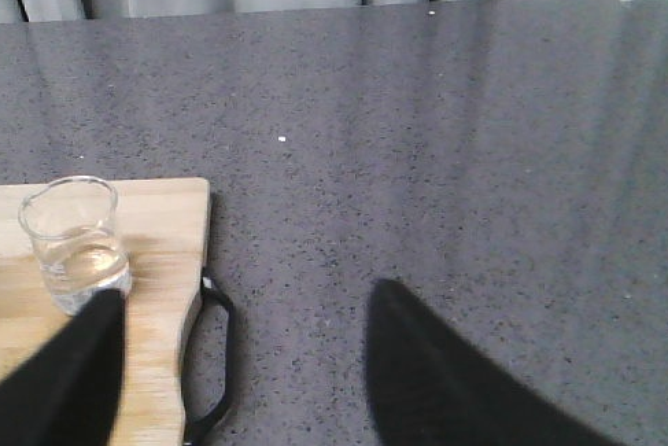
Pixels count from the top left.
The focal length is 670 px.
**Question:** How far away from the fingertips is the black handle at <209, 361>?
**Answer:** around 24.5 centimetres

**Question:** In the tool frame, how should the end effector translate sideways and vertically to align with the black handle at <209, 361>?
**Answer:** left 2.1 centimetres, then down 15.4 centimetres

